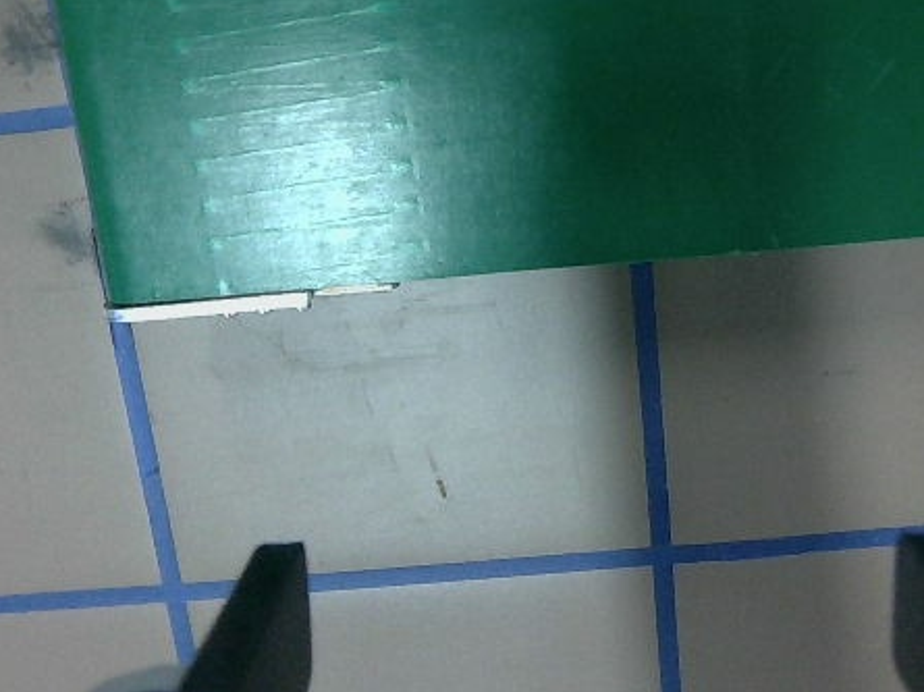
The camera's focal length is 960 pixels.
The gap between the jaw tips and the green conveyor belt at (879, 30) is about 25.8 cm.
